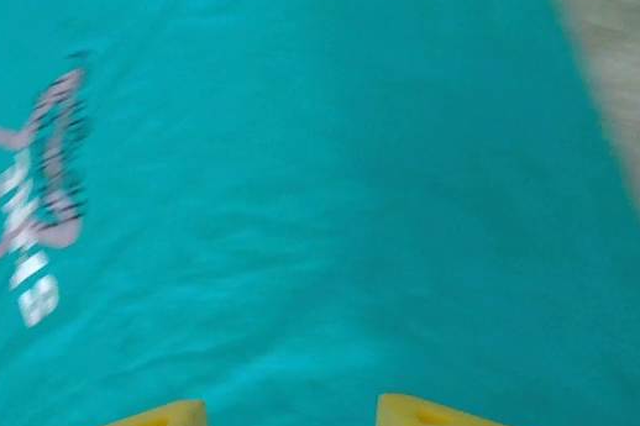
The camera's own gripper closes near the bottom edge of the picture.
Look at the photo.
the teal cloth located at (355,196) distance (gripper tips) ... 5 in
